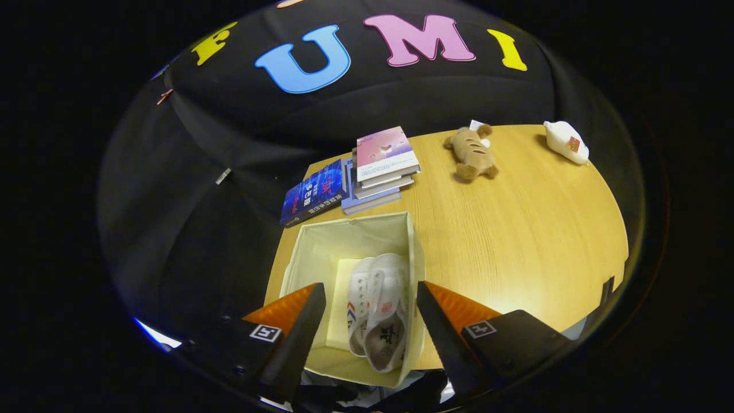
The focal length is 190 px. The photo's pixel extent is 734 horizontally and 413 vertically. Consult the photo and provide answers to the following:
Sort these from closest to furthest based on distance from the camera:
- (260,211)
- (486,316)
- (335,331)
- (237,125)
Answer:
1. (486,316)
2. (335,331)
3. (237,125)
4. (260,211)

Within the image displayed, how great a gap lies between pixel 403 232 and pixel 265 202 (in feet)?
2.852

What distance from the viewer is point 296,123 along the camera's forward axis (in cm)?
63.3

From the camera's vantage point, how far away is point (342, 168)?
0.553 meters

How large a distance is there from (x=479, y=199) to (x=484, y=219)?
0.062 metres

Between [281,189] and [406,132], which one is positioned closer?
[406,132]

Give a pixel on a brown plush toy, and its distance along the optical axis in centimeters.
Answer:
(473, 154), 41.4 centimeters

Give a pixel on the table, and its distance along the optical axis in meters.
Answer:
(516, 229), 0.315 meters

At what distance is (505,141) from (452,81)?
30.7 cm

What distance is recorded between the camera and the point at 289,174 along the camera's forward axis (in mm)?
859

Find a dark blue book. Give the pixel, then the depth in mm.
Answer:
(312,195), 536 mm

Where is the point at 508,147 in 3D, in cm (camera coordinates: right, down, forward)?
(44.6, -24.7, 45.6)

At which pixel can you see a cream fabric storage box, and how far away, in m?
[321, 252], 0.341 m

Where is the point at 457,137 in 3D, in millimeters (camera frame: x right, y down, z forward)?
(260, -266, 483)

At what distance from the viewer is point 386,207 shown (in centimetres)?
48.4

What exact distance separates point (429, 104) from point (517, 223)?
54.9cm

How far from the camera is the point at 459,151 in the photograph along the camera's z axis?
0.467m

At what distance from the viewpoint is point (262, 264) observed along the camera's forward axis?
32.22 inches

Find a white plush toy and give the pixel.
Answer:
(566, 141)

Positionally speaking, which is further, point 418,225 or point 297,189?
point 297,189

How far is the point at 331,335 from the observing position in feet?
0.998

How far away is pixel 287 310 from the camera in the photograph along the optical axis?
0.324 feet
